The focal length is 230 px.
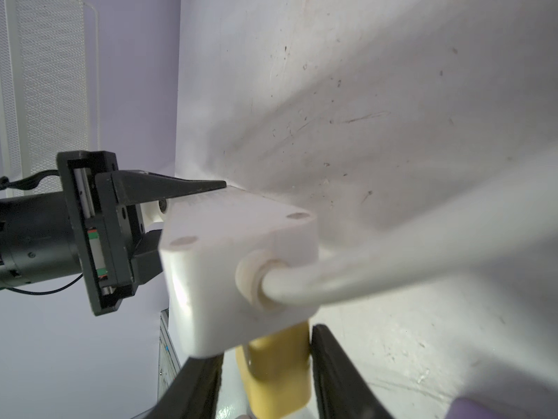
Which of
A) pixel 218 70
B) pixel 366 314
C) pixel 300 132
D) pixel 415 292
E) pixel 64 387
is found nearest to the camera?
pixel 415 292

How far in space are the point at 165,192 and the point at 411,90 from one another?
0.17 meters

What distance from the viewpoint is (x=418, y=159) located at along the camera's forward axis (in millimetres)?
120

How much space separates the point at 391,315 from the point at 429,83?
0.366 ft

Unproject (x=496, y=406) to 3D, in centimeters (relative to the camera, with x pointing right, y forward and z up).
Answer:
(8.8, 10.2, -7.5)

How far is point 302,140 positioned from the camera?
7.05 inches

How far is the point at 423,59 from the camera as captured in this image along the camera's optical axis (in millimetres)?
117

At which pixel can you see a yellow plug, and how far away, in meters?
(274, 370), 0.084 meters

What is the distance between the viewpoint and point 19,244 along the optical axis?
0.468 feet

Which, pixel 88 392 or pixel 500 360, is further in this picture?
pixel 88 392

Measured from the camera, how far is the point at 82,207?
15.1 centimetres

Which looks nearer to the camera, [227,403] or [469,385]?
[469,385]

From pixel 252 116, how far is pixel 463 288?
0.655 feet

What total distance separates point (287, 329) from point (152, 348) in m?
0.66

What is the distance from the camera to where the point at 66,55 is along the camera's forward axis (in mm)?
292

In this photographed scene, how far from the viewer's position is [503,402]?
101 millimetres

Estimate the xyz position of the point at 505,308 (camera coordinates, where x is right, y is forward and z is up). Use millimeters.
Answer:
(89, 99, -36)

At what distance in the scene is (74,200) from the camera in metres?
0.15
